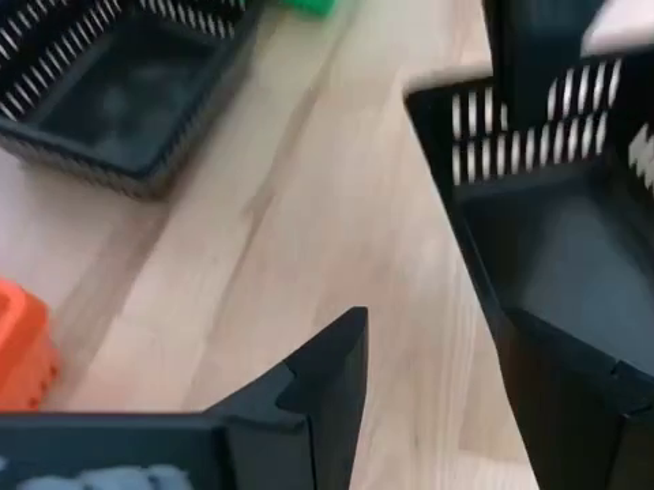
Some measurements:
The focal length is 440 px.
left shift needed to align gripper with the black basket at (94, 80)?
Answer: Yes.
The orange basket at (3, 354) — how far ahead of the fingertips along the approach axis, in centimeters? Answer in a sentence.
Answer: Depth-wise, along the approach, the orange basket at (3, 354) lies in front of the fingers by 2.6 cm.
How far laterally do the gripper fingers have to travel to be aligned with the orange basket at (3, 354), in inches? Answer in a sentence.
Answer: Laterally, the orange basket at (3, 354) lies away from the gripper tips by 5.4 in left.
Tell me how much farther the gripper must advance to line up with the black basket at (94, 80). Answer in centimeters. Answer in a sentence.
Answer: Along the gripper's pointing direction, the black basket at (94, 80) lies ahead of the fingertips by 19.6 cm.
